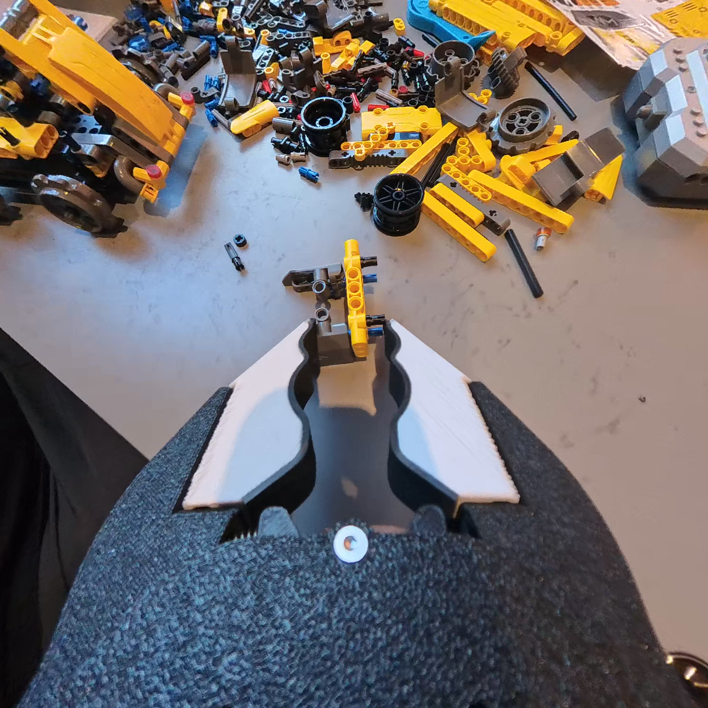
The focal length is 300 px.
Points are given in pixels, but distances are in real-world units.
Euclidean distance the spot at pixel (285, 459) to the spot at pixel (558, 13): 357 mm
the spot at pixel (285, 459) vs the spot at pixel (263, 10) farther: the spot at pixel (263, 10)
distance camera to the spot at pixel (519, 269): 180 mm
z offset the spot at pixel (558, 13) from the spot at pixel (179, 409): 56 mm
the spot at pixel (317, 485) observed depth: 150 mm
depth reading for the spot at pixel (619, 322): 166 mm
